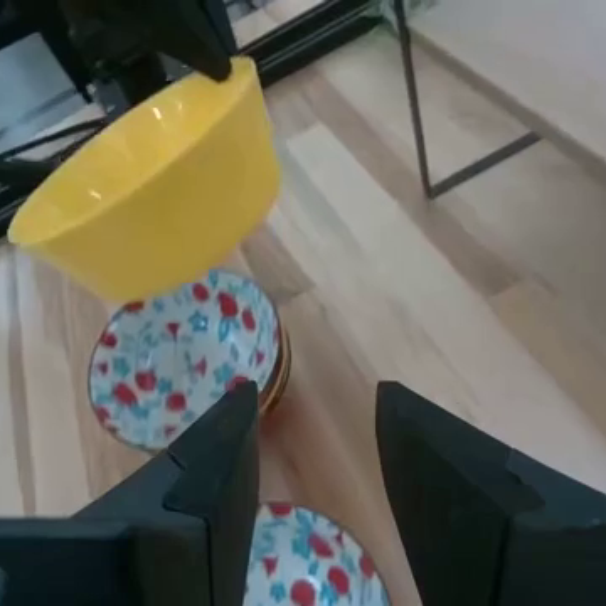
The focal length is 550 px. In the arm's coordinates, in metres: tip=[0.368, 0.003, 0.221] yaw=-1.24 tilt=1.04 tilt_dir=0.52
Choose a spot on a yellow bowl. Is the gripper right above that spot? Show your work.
Yellow bowl: at (155, 199)
Spot straight below the gripper: (425, 600)
Offset right in the image ≈ -0.050 m
Offset up in the image ≈ 0.082 m
Image right, in the arm's axes = (cos(yaw), sin(yaw)) = (cos(-1.24), sin(-1.24)) = (0.325, -0.946)
Image up, in the arm's axes = (-sin(yaw), cos(yaw)) = (0.946, 0.325)
Move = offset right · image right + offset up · image up = -0.050 · (0.325, -0.946) + 0.082 · (0.946, 0.325) = (0.061, 0.074) m
New position = tip + move = (0.368, 0.003) + (0.061, 0.074) = (0.429, 0.077) m
Distance to move = √(0.061² + 0.074²) = 0.096 m
Lined up (within 0.02 m)? 0.096 ≥ 0.02, so no
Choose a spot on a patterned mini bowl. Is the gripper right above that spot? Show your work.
Patterned mini bowl: at (189, 342)
Spot straight below the gripper: (425, 600)
Offset right in the image ≈ -0.125 m
Offset up in the image ≈ 0.155 m
Image right, in the arm's axes = (cos(yaw), sin(yaw)) = (cos(-1.24), sin(-1.24)) = (0.325, -0.946)
Image up, in the arm's axes = (-sin(yaw), cos(yaw)) = (0.946, 0.325)
Move = offset right · image right + offset up · image up = -0.125 · (0.325, -0.946) + 0.155 · (0.946, 0.325) = (0.106, 0.169) m
New position = tip + move = (0.368, 0.003) + (0.106, 0.169) = (0.474, 0.172) m
Distance to move = √(0.106² + 0.169²) = 0.199 m
Lined up (within 0.02 m)? 0.199 ≥ 0.02, so no
